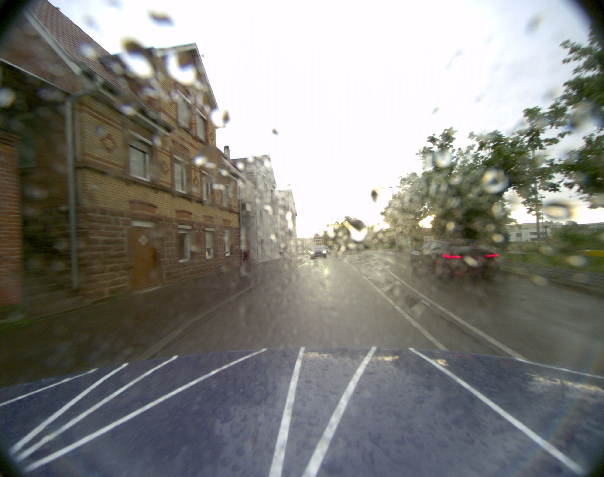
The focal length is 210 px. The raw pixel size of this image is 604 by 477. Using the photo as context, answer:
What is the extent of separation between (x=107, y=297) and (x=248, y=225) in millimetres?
11893

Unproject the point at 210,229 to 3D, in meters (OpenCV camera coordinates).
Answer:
(-4.69, -0.59, 10.68)

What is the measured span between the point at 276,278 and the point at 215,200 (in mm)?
5373

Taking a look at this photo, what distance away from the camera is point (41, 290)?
517cm

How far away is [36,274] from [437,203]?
17.8 metres

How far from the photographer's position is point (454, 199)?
11.9 meters

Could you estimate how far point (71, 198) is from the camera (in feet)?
17.4

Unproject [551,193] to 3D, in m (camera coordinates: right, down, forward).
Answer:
(11.31, -2.14, 9.65)

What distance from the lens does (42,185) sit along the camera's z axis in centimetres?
543

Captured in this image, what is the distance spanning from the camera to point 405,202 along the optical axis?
25.8m

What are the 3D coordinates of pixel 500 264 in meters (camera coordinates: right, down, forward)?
(5.60, 0.68, 6.03)

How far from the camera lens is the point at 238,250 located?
1364cm

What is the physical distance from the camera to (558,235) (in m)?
21.7

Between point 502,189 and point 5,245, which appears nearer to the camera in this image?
point 5,245

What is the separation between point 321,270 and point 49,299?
9942 millimetres

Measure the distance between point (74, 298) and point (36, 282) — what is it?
1.10 m

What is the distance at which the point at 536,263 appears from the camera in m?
8.19

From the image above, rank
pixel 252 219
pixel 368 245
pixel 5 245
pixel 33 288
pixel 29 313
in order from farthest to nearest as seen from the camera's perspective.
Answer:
pixel 368 245 → pixel 252 219 → pixel 33 288 → pixel 29 313 → pixel 5 245

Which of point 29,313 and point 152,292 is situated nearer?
point 29,313

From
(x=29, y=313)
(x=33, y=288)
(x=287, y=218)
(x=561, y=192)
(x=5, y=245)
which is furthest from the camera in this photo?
(x=287, y=218)

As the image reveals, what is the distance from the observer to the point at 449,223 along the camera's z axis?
1270 cm

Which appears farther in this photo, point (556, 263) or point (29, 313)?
point (556, 263)

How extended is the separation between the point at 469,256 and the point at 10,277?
1081 cm
